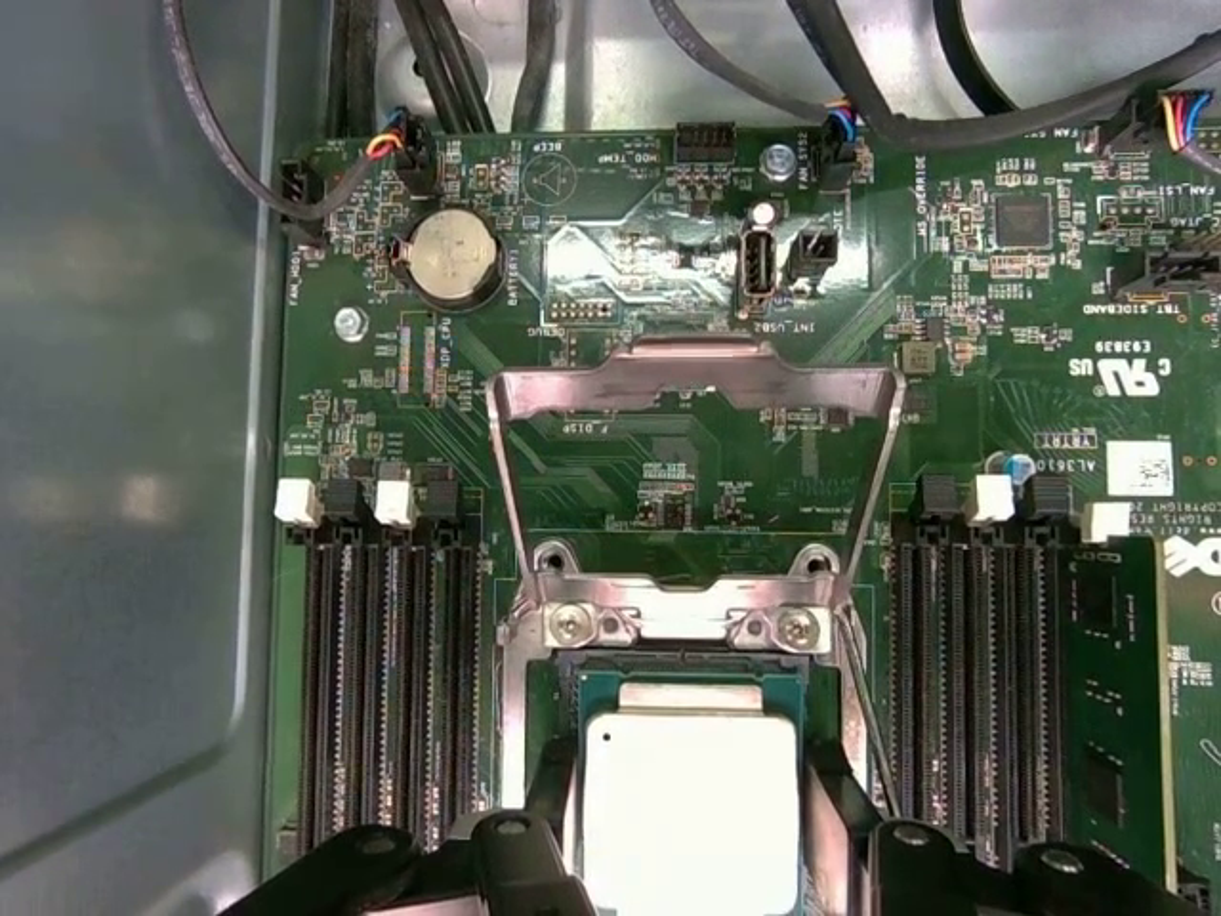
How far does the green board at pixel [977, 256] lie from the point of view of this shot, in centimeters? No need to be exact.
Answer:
The camera is 16 cm from the green board at pixel [977, 256].
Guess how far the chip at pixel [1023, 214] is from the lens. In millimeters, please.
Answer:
160 mm from the camera.
